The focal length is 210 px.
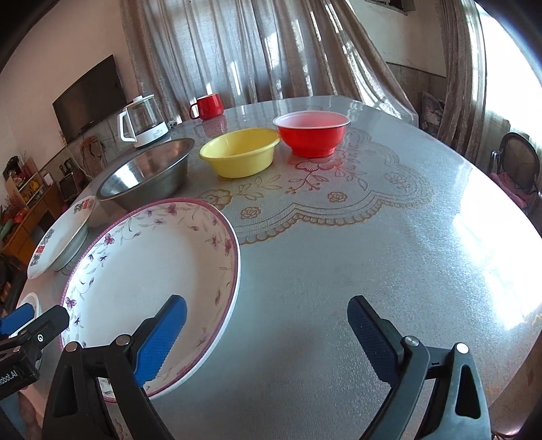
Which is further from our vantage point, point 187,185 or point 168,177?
point 187,185

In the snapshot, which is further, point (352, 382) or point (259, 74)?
point (259, 74)

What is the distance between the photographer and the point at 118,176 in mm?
279

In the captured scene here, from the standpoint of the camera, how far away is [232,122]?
518mm

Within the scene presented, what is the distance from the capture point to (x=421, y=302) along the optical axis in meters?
0.116

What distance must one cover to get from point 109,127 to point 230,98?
4.274ft

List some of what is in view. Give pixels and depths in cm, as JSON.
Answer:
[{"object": "table", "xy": [373, 254], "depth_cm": 15.5}]

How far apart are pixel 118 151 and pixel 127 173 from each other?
207.5cm

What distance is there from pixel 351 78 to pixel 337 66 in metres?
0.151

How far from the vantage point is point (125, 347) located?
5.9 centimetres

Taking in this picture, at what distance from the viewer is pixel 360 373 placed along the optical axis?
9.6cm

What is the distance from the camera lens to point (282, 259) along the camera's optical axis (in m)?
0.167

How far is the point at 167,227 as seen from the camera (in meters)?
0.207

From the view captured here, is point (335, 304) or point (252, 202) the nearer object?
point (335, 304)

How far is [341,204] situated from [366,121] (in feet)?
1.156

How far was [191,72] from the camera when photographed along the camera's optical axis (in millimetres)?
1266

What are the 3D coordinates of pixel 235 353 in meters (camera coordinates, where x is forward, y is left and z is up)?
(0.119, 0.020, -0.076)

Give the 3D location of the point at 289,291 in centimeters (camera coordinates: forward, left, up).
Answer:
(14.6, -1.6, -3.9)
